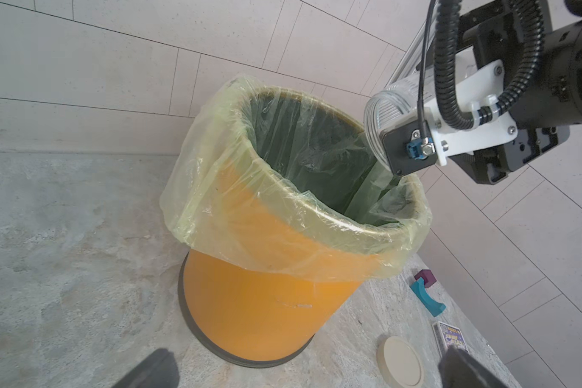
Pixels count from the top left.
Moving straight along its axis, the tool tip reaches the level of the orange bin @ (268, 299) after 0.14 metres.
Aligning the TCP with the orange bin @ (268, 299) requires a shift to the left.
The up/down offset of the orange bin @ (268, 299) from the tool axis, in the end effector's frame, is 0.12 metres down.
